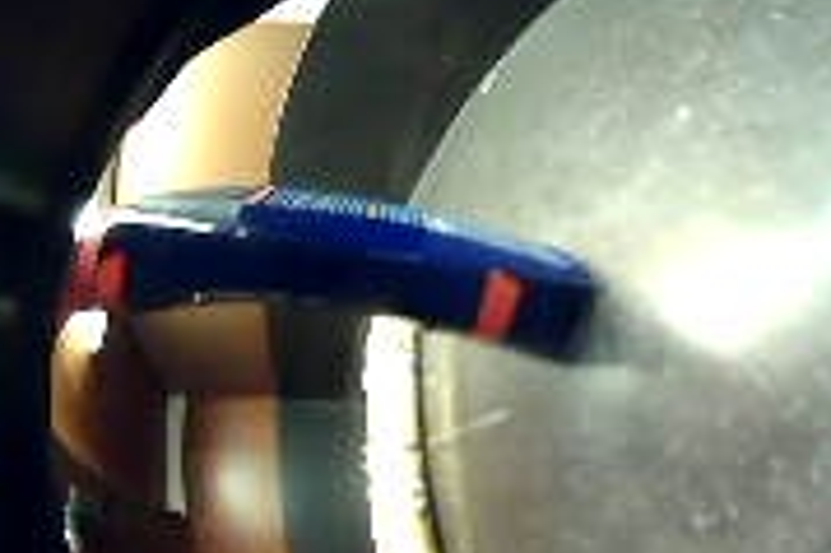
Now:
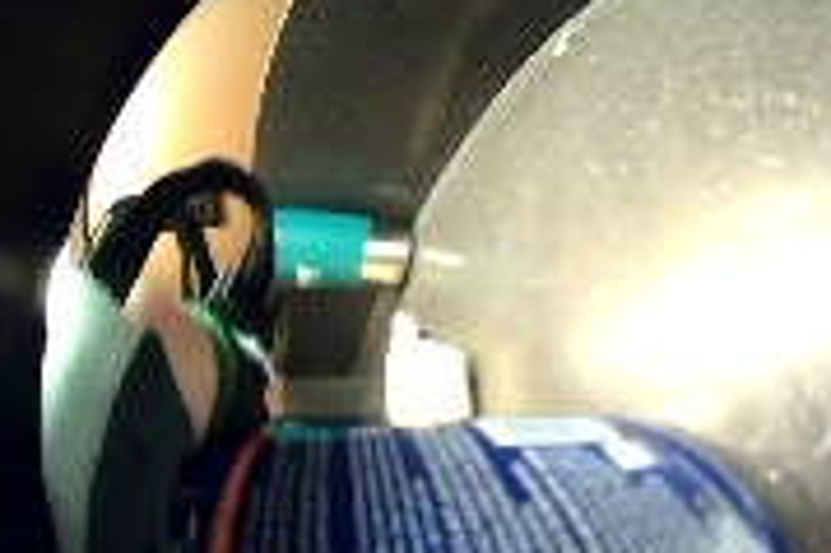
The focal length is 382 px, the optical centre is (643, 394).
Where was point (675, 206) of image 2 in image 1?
[508, 170]
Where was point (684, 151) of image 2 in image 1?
[516, 140]
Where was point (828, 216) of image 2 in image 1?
[560, 141]
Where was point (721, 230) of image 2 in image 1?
[522, 171]
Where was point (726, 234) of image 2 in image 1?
[524, 172]
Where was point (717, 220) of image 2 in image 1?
[521, 167]
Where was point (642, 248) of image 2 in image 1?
[494, 197]
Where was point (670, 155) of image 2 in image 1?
[510, 145]
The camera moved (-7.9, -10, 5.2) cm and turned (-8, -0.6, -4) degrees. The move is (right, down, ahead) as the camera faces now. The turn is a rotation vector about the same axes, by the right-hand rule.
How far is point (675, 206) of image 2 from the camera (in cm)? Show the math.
Match in image 1: (508, 170)
Lens distortion: too large to triangulate
Estimated depth ≈ 11.9 cm
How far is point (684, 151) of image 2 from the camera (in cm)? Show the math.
Match in image 1: (516, 140)
Lens distortion: too large to triangulate
Estimated depth ≈ 11.6 cm
